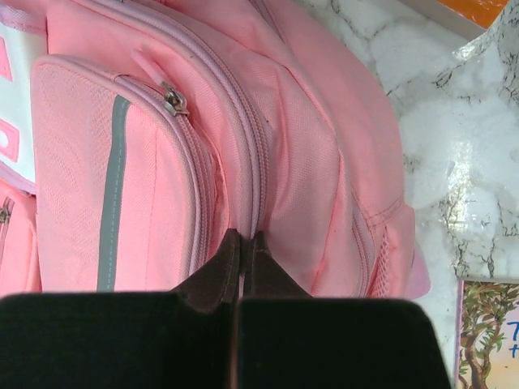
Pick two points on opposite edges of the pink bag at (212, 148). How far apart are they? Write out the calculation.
Real size ≈ 21.7 cm
Edges: (35, 148), (401, 148)
Apparent size = 401 − 35 = 366 px
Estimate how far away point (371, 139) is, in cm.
16.5
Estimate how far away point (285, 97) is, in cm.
14.6
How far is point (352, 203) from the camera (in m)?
0.160
